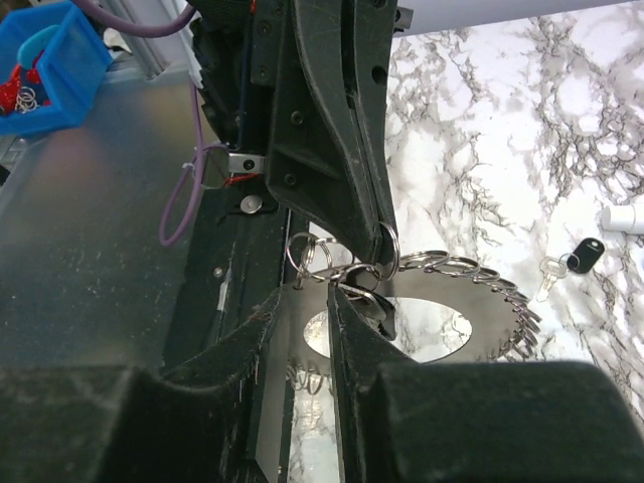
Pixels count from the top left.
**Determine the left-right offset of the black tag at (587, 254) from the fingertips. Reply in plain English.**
I need to move sideways to line up with the black tag at (587, 254), and the move is 27.5 cm to the right.

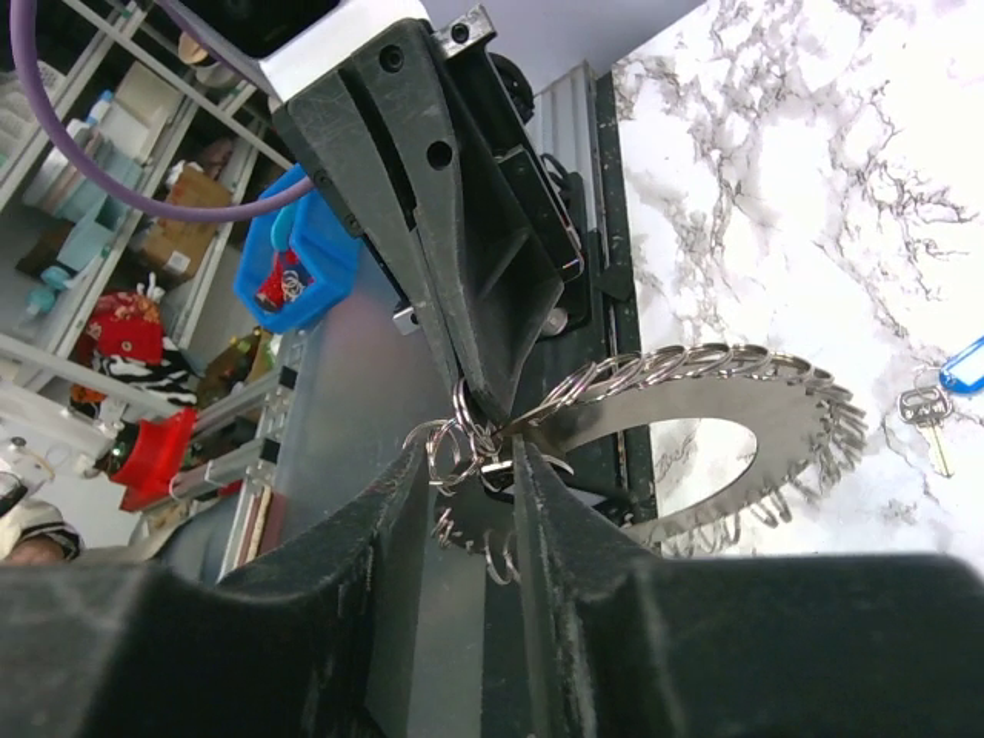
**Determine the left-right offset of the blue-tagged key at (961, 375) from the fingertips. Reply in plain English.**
I need to move sideways to line up with the blue-tagged key at (961, 375), and the move is 26.3 cm to the right.

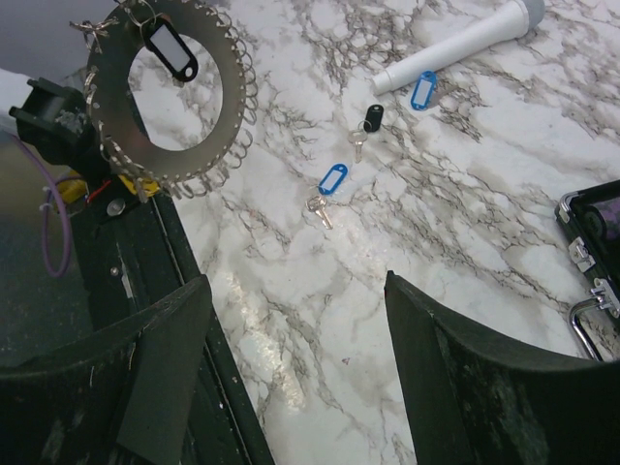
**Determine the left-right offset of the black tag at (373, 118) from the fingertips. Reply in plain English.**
I need to move sideways to line up with the black tag at (373, 118), and the move is 9.0 cm to the right.

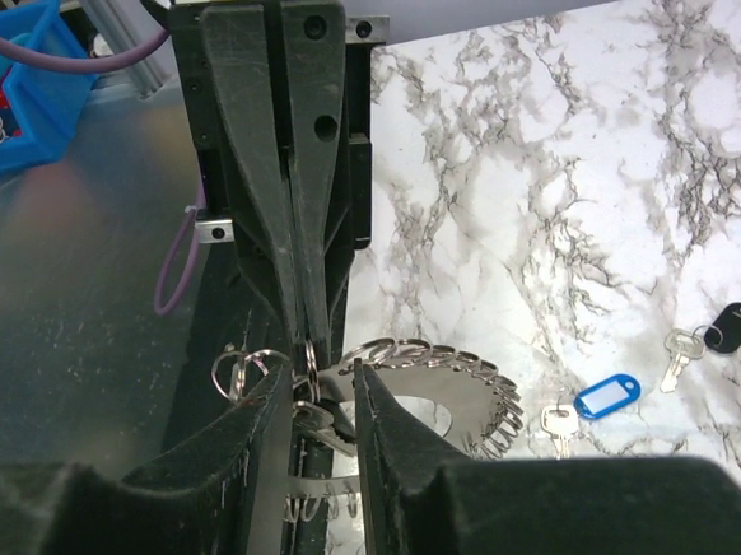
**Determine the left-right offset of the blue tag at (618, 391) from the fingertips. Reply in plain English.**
I need to move sideways to line up with the blue tag at (618, 391), and the move is 20.6 cm to the right.

